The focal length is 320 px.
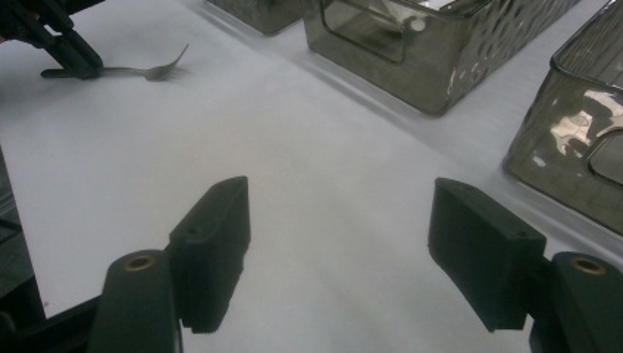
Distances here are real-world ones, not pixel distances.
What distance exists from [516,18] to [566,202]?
0.129 m

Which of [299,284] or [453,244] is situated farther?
[299,284]

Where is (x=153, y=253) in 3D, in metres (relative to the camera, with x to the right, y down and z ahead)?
(-0.033, 0.016, 0.068)

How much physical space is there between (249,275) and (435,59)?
0.173 metres

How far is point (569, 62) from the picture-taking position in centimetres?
16.5

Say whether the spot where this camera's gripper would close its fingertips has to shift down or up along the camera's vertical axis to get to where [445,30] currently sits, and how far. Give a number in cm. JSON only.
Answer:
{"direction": "up", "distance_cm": 9.2}

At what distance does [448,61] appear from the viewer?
194mm

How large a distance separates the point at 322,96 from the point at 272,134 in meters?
0.055

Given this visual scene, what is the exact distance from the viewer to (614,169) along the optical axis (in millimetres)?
152

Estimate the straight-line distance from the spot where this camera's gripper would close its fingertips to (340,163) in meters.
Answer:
0.112

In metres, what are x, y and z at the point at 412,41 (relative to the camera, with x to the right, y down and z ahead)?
(0.065, -0.086, 0.201)

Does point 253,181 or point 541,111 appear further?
point 253,181

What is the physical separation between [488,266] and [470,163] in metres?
0.150

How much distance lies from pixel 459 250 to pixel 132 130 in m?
0.277

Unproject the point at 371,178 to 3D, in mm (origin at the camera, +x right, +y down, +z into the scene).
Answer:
(40, 1, 212)

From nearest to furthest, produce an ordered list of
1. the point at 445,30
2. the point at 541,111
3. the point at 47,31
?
1. the point at 541,111
2. the point at 445,30
3. the point at 47,31

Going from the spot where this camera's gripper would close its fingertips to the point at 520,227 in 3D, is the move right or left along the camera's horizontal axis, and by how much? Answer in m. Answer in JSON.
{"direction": "right", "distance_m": 0.038}

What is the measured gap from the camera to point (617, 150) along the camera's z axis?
145 millimetres

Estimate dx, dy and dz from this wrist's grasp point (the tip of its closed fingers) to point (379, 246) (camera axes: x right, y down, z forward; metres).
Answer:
(0.031, 0.031, 0.072)

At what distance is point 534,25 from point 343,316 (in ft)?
0.860

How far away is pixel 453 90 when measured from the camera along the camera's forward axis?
0.217m

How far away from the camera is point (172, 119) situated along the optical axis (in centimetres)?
27.5

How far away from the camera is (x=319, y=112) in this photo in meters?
0.254

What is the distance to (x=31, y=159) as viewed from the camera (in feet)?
0.890

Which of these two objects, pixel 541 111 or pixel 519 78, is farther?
pixel 519 78

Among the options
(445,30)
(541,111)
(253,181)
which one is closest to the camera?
(541,111)

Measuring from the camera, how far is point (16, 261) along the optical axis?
28.4 cm
